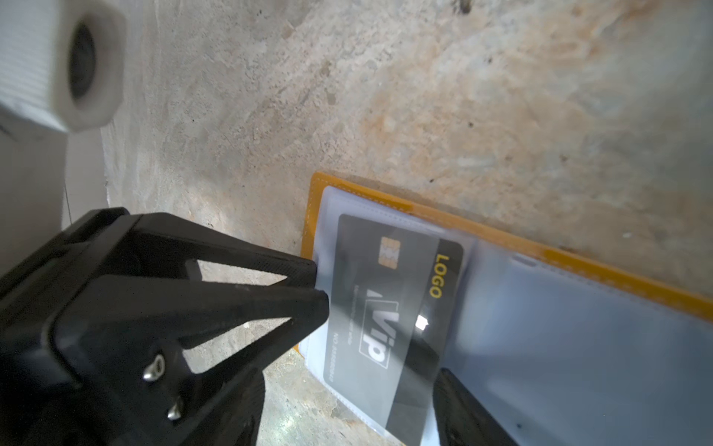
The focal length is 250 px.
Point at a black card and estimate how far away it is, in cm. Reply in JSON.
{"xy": [397, 268], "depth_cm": 11.0}
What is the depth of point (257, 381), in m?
0.086
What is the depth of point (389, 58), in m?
0.104
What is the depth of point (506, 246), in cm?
8.6
